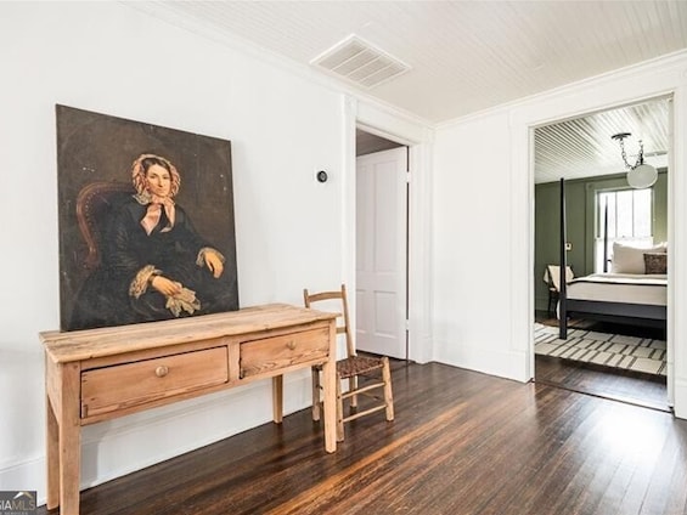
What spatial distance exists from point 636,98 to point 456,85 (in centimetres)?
133

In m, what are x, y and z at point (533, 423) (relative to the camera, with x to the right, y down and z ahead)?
(1.29, 1.13, 2.57)

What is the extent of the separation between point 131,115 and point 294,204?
3.74 ft

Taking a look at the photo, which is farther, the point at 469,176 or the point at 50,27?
the point at 469,176

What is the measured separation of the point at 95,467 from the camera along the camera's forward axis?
193 centimetres

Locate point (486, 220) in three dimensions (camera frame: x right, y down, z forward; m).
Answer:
(1.41, -0.36, 3.72)

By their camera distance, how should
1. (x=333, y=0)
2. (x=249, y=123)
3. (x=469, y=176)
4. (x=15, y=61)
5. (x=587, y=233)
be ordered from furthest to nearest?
(x=587, y=233) → (x=469, y=176) → (x=249, y=123) → (x=333, y=0) → (x=15, y=61)

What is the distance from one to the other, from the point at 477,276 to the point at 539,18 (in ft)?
7.32

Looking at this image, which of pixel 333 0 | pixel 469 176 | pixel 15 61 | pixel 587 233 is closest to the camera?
pixel 15 61

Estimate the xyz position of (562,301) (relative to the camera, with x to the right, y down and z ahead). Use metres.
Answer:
(3.00, 0.61, 5.17)

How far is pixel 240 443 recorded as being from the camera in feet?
7.65

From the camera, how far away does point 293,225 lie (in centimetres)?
281

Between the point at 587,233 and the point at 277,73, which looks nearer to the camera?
the point at 277,73

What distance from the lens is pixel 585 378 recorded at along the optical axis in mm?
3458

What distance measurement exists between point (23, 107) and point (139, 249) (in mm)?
793

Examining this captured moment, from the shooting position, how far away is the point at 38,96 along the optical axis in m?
1.81

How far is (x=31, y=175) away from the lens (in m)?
1.79

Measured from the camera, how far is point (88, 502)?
1804mm

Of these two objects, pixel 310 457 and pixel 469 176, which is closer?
pixel 310 457

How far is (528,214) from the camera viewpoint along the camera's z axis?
344cm

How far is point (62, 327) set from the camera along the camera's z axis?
1784 mm

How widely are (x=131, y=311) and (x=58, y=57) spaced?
128 centimetres

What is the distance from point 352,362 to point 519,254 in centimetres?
192
